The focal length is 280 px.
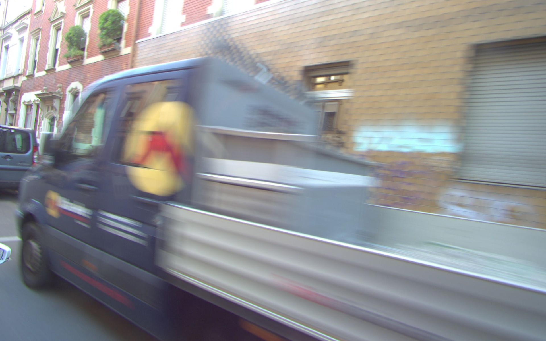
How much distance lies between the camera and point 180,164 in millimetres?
1934

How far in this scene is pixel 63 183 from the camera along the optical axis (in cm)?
260

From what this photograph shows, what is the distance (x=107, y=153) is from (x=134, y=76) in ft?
2.10

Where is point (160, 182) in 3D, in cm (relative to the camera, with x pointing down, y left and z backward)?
(3, 78, -192)

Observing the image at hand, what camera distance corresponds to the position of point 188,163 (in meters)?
1.75

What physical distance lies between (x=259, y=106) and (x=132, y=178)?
1104 mm

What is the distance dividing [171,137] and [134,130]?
1.23ft

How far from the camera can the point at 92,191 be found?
92.1 inches

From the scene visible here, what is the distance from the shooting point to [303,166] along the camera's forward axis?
4.84 ft

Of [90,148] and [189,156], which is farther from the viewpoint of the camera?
[90,148]

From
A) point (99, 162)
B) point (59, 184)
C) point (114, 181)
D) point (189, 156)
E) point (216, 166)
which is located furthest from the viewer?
point (59, 184)

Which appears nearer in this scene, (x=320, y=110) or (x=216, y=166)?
(x=216, y=166)

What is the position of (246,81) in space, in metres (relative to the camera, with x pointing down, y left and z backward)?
(-0.69, 0.21, -2.09)

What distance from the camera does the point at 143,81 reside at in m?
2.16

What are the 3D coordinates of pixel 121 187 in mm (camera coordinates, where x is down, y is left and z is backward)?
(70, 1142, -2099)

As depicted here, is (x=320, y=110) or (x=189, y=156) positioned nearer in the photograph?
(x=189, y=156)

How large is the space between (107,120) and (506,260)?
361cm

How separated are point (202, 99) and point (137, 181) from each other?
30.7 inches

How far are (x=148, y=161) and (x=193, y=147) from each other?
1.40 ft

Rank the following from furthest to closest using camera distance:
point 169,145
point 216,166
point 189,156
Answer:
point 169,145 > point 189,156 > point 216,166

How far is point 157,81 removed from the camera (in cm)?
210

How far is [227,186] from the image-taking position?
5.51 ft

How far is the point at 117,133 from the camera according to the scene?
2248 millimetres
